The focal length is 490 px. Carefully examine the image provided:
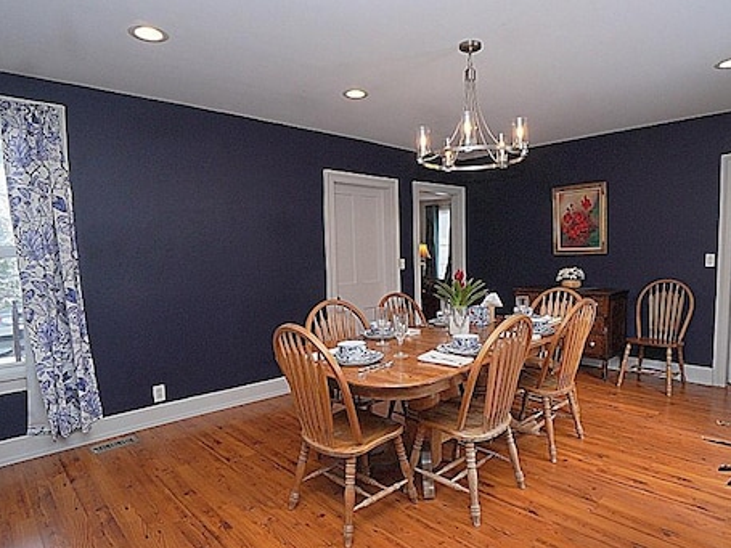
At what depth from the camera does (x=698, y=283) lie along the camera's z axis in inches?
165

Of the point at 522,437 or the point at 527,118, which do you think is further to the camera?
the point at 527,118

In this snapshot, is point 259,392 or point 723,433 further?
point 259,392

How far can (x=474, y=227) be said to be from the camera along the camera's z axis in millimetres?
6061

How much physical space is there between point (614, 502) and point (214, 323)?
3.13 meters

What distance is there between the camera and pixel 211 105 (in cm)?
394

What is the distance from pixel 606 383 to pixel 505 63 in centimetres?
297

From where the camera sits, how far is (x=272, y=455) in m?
3.11

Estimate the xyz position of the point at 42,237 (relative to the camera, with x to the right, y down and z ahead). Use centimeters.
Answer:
(-199, -22, 326)

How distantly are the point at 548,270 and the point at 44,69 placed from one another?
183 inches

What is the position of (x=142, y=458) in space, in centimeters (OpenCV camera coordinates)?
(-139, 116, 319)

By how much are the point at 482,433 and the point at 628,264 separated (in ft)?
10.6

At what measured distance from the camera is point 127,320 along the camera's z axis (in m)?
3.69

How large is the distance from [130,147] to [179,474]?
228 cm

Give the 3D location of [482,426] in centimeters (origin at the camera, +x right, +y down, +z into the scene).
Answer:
(57, 74, 232)

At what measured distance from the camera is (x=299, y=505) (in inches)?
97.0

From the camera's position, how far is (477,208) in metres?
6.01

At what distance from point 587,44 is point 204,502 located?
10.4 feet

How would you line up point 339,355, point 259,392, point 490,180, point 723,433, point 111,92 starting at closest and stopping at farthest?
point 339,355 → point 723,433 → point 111,92 → point 259,392 → point 490,180

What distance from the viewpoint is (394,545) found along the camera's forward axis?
2.09 m

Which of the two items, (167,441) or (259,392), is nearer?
(167,441)

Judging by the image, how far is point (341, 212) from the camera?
496 centimetres

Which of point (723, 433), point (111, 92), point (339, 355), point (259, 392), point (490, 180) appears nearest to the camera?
point (339, 355)
